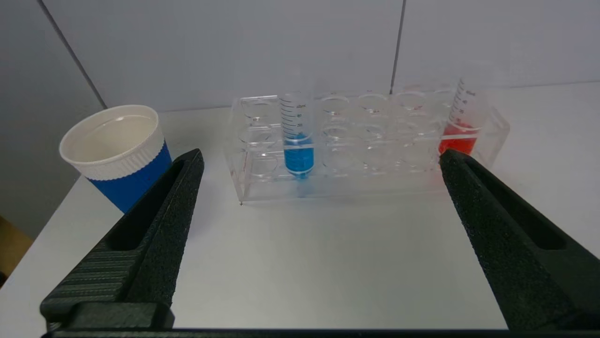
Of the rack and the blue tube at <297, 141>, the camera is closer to the blue tube.
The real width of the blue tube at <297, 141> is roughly 2.4 centimetres.
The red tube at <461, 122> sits 25.6 centimetres from the camera.
